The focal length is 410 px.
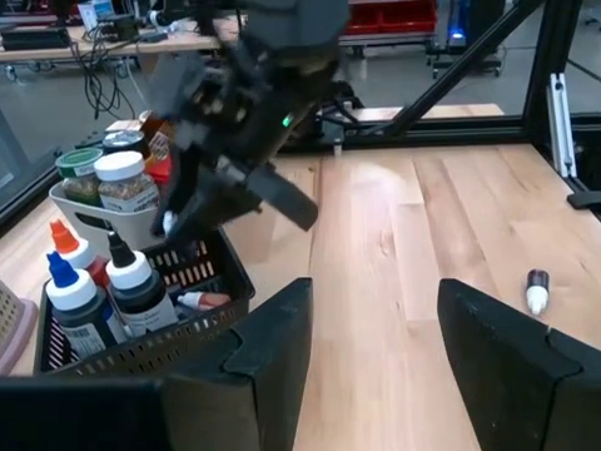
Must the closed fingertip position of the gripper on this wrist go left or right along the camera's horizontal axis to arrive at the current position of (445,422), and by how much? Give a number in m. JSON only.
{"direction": "right", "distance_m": 0.081}

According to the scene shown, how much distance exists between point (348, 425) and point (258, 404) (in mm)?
252

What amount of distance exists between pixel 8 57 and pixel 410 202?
2.088 m

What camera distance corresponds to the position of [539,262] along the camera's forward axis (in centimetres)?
39.5

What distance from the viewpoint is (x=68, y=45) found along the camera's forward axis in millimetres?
1881

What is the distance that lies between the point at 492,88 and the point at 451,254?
11.276ft

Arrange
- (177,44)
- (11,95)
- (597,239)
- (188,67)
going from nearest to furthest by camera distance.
(188,67)
(597,239)
(177,44)
(11,95)

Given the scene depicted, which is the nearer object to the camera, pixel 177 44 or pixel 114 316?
pixel 114 316

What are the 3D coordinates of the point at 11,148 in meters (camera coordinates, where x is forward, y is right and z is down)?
(2.622, -1.733, -0.465)

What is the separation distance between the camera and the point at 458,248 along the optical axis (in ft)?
1.396

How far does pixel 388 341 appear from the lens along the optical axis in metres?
0.338

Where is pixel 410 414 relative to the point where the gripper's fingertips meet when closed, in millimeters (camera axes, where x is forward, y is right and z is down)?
(176, 58, 116)

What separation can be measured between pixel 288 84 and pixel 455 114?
0.531m

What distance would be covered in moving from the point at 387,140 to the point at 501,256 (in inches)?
11.52

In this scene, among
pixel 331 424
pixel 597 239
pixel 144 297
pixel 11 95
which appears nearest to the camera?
pixel 331 424

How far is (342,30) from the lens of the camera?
248 mm

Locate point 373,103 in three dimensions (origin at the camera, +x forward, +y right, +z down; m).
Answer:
(3.310, 0.611, -1.009)

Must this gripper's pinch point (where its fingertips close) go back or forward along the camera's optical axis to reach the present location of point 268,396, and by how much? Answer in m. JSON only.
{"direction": "back", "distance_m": 0.041}

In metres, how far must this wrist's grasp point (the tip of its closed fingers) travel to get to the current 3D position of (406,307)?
0.276

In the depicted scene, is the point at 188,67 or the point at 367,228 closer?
the point at 188,67

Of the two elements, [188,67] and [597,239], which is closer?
[188,67]

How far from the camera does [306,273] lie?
42.0cm

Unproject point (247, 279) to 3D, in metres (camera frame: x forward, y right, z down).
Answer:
(0.337, -0.042, 0.045)

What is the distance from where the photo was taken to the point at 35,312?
41.6 centimetres

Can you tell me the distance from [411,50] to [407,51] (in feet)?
0.145

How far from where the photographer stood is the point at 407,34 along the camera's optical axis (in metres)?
4.261

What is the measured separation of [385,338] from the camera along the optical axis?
34.1 cm
